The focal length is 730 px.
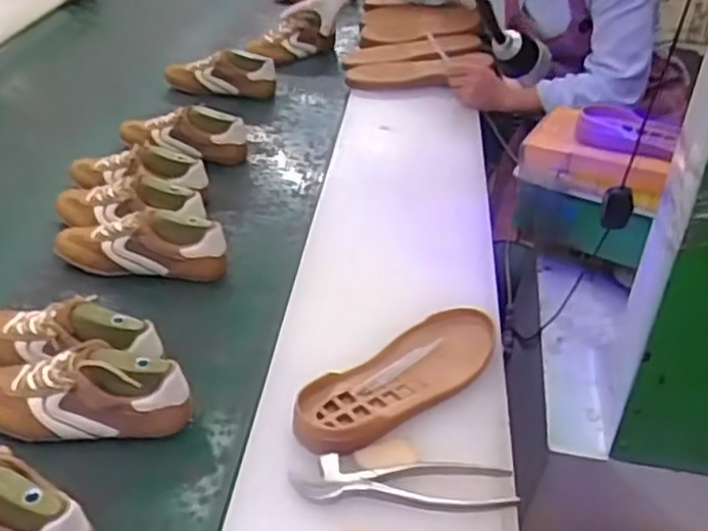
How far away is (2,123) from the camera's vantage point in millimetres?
1460

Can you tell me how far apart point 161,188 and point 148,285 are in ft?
0.50

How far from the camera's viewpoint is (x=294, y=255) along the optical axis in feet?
3.46

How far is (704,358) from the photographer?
73.5cm

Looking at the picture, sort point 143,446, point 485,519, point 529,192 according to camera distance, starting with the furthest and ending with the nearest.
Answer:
point 529,192 > point 143,446 > point 485,519

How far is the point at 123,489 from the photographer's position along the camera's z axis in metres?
0.69

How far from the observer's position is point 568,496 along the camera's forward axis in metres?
0.84

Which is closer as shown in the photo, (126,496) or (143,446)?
(126,496)

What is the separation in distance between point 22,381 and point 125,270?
25.7cm

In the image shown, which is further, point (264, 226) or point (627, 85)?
point (627, 85)

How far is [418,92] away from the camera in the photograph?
1424 millimetres

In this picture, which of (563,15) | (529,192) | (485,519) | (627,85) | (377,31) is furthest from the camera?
(377,31)

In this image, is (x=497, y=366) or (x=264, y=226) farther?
(x=264, y=226)

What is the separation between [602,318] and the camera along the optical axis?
1.03 m

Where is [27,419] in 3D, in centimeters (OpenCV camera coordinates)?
(-34.0, 16.0, 74.5)

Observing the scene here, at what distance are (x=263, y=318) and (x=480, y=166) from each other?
0.52m

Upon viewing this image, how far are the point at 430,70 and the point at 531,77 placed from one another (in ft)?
2.45

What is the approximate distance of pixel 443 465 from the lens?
0.67 m

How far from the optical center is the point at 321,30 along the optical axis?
1.78 meters

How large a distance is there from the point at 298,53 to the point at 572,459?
1235 millimetres

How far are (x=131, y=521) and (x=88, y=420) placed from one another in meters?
0.13

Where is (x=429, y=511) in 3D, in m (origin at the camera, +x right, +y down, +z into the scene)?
(0.065, 0.211, 0.637)

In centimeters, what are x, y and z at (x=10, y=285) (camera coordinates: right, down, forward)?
(-47.1, 2.7, 98.2)
